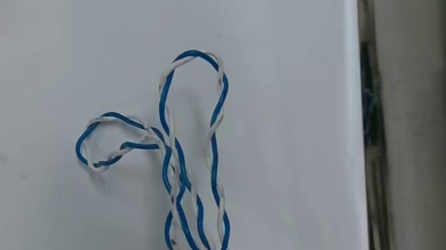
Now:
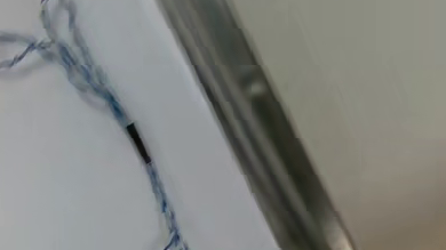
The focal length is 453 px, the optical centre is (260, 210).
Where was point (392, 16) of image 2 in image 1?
out of view
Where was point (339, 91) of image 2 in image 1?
out of view
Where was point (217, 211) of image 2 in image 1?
out of view
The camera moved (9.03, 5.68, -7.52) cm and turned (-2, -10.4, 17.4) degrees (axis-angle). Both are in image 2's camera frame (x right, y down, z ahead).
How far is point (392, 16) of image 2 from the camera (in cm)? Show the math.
Match in image 1: out of view, so can't triangulate
Estimated depth ~ 21.4 cm
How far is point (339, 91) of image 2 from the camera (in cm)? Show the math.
Match in image 1: out of view, so can't triangulate
Estimated depth ~ 21.9 cm
